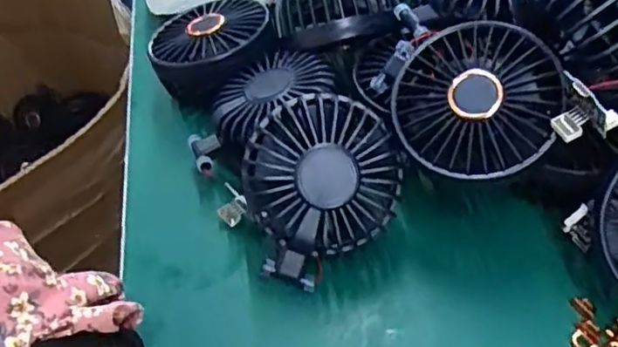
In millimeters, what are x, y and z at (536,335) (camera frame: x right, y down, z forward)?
(114, 81, 318)

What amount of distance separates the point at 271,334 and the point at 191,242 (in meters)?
0.081

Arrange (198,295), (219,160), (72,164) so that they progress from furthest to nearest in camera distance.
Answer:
(72,164) → (219,160) → (198,295)

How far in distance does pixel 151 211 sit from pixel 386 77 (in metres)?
0.168

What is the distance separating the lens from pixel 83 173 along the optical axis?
580 mm

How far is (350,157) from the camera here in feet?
1.063

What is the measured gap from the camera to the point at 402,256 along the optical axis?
14.67 inches

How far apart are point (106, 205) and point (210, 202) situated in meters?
0.248

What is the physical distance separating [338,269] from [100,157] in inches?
12.52

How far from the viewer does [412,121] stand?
332mm

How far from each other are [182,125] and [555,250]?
0.257 meters

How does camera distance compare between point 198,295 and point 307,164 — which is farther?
point 198,295

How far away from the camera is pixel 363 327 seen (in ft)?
1.096

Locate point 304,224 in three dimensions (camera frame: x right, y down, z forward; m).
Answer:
(-0.002, 0.026, 0.324)

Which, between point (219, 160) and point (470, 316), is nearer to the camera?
point (470, 316)

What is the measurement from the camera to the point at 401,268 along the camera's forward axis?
14.45 inches

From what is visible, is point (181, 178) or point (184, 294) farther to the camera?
point (181, 178)

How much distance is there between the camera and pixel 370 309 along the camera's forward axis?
0.344 meters

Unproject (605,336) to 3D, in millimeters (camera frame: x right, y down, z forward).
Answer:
(147, 81, 314)

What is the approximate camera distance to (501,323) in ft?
1.075

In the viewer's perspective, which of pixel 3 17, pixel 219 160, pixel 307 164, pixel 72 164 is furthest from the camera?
pixel 3 17

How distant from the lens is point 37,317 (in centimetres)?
27.0

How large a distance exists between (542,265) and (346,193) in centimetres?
12.2
